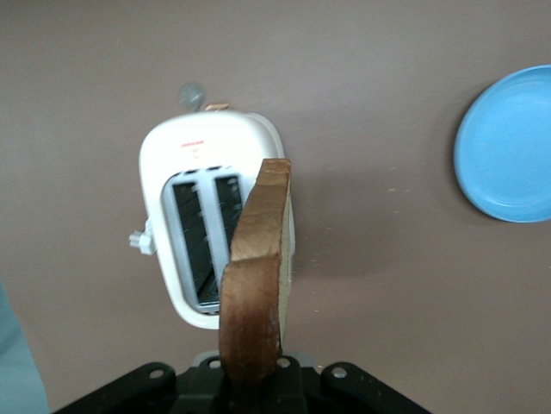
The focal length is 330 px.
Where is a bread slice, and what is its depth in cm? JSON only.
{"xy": [256, 273], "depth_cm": 11.1}
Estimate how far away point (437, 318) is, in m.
0.51
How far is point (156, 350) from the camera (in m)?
0.55
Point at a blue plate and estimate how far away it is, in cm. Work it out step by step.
Pixel: (502, 155)
Opposite edges: (502, 78), (502, 219)
Apparent size = 219 - 78 = 141 px
True size ≈ 18.1 cm
Distance = focal length * true size / apparent size = 330 * 18.1 / 141 = 42.4 cm
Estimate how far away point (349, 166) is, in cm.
46.3
